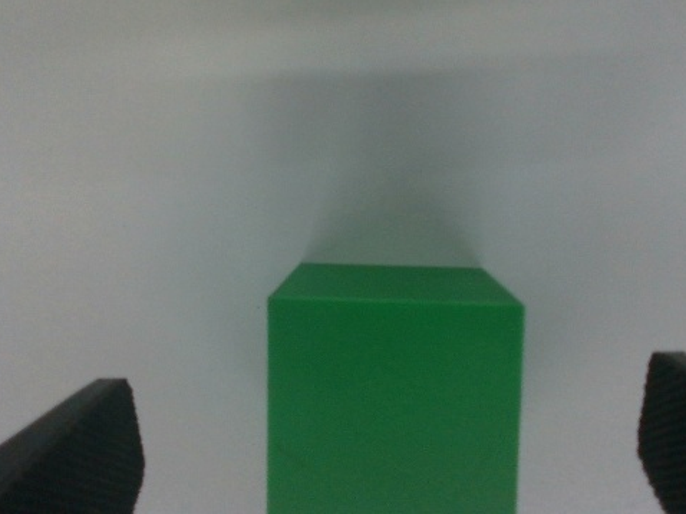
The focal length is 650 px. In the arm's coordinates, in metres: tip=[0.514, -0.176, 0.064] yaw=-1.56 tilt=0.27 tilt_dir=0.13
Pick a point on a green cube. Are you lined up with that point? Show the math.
Green cube: pixel (396, 336)
Where the gripper would land: (387, 387)
Error right in the image ~ 0.002 m
Error up in the image ~ 0.011 m
Image right, in the arm's axes = (cos(yaw), sin(yaw)) = (cos(-1.56), sin(-1.56)) = (0.011, -1.000)
Image up, in the arm's axes = (-sin(yaw), cos(yaw)) = (1.000, 0.011)
Move = error right * image right + error up * image up = 0.002 * (0.011, -1.000) + 0.011 * (1.000, 0.011) = (0.011, -0.002) m
Goal = tip + move = (0.514, -0.176) + (0.011, -0.002) = (0.525, -0.178) m
Length of the move = sqrt(0.011**2 + (-0.002)**2) = 0.011 m
Lined up (within 0.02 m)? 0.011 < 0.02, so yes
